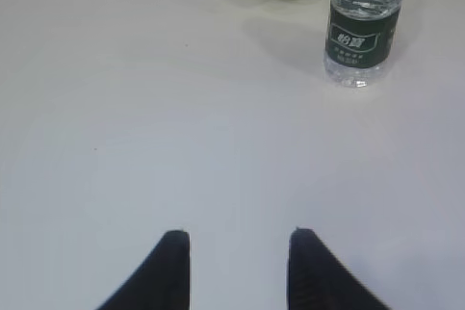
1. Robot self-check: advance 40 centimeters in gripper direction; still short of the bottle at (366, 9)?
no
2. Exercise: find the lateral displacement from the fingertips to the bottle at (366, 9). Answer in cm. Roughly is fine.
I'd say 11 centimeters to the right.
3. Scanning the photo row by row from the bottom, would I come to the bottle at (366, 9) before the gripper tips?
No.
